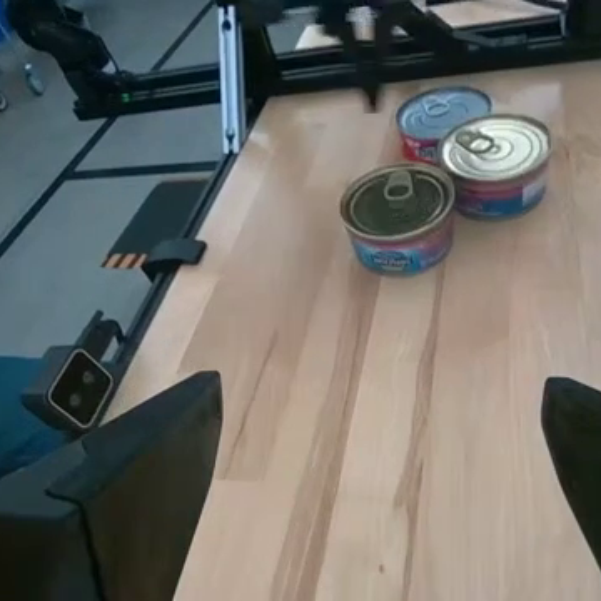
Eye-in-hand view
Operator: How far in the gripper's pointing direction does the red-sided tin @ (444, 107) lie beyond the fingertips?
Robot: ~0.412 m
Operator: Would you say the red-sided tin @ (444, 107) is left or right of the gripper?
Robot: Right
